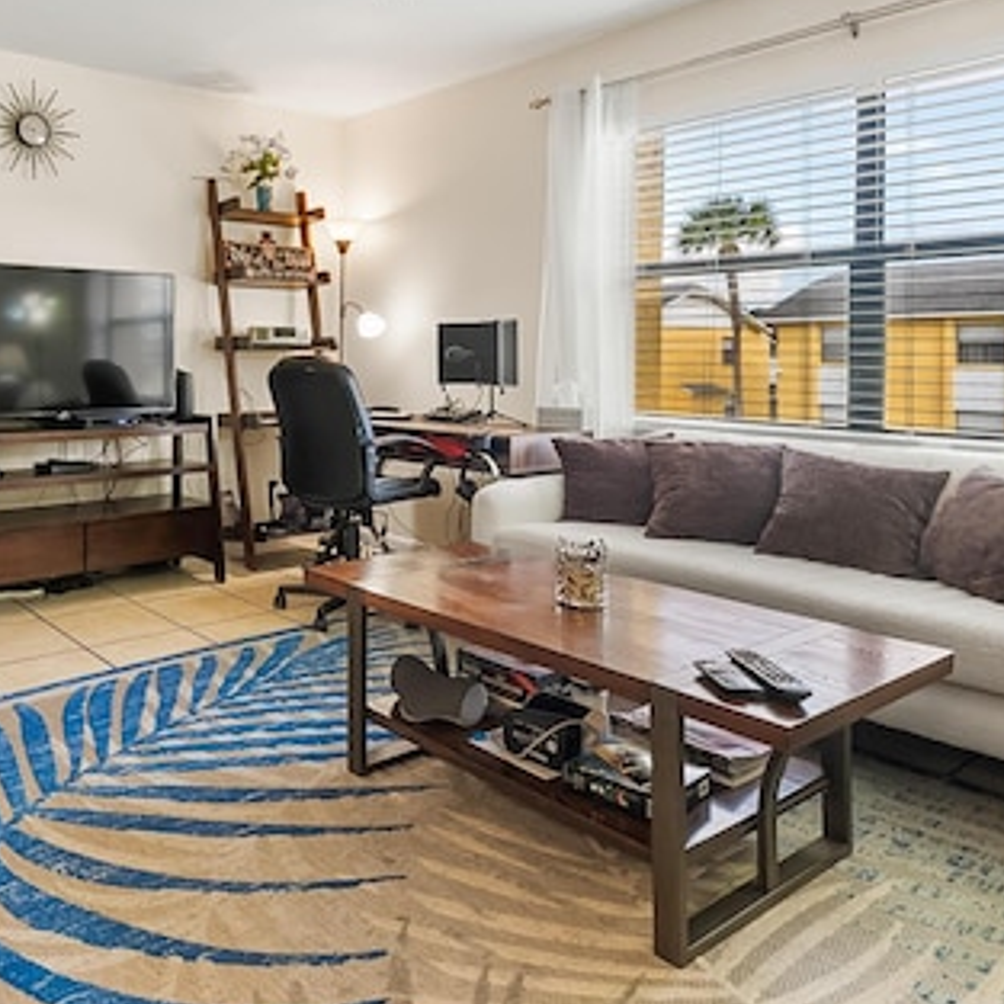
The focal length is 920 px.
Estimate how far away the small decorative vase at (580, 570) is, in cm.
210.4
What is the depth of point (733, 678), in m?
1.599
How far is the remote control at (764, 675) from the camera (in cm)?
159.7
